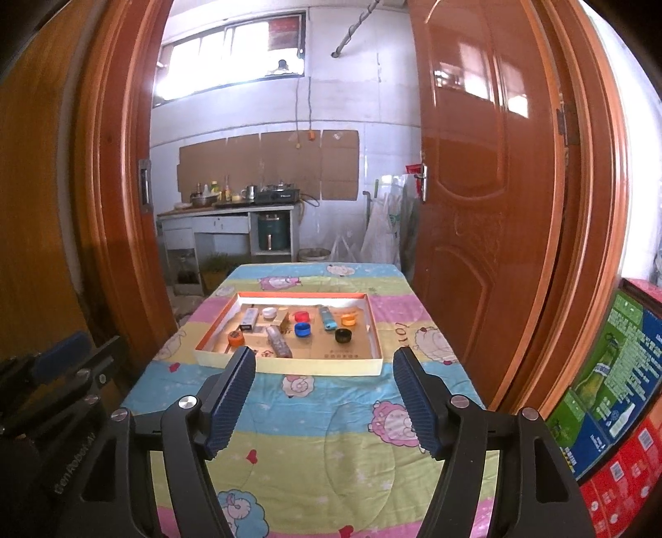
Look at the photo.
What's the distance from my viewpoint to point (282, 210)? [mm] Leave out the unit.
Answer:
1755
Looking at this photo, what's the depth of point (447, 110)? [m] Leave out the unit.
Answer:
0.742
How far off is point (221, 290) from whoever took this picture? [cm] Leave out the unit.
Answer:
65.3
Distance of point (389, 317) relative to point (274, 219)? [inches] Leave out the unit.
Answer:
63.0
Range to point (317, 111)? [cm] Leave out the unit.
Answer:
193.7
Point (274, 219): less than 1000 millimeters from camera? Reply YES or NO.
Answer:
NO.
